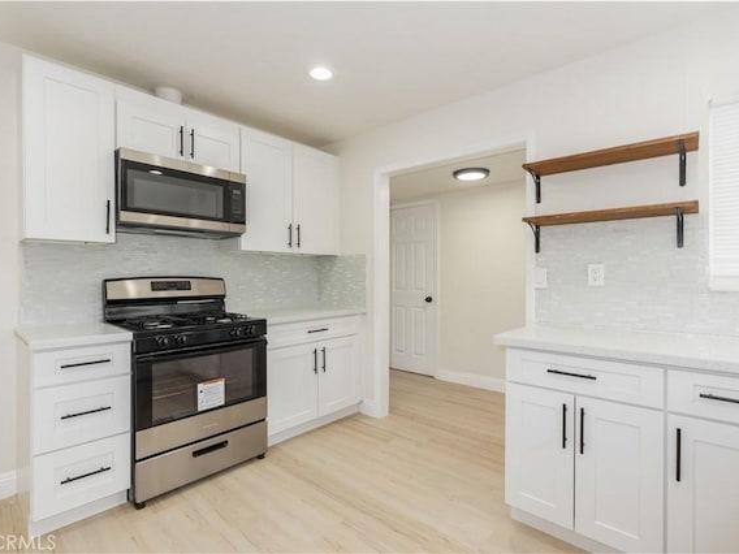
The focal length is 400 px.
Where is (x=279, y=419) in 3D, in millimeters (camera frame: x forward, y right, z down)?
(2779, -625, 986)

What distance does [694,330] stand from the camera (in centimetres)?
184

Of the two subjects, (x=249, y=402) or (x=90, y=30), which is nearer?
(x=90, y=30)

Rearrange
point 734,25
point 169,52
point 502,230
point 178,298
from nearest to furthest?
point 734,25
point 169,52
point 178,298
point 502,230

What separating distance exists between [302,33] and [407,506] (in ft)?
8.12

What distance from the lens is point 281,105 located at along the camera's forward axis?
2.88m

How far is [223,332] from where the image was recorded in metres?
2.33

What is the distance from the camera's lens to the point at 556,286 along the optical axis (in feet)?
7.41

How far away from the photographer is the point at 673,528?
146 cm

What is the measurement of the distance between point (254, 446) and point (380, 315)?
4.50 ft

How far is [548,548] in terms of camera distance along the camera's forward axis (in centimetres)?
174

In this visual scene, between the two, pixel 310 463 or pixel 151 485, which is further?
pixel 310 463

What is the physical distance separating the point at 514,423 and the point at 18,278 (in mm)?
2665

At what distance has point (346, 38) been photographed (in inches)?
80.9

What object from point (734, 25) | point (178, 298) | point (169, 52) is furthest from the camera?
point (178, 298)

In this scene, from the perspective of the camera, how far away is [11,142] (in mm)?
2161

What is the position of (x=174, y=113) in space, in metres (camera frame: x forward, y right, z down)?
(2.45, -1.18, -0.99)

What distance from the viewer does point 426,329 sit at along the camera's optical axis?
4.84 meters

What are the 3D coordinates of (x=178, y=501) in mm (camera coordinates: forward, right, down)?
(2107, -995, 1173)

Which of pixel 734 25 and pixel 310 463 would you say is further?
pixel 310 463

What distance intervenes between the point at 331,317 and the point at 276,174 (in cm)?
117

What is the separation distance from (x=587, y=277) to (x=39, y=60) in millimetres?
2983

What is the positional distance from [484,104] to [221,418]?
2.55 m
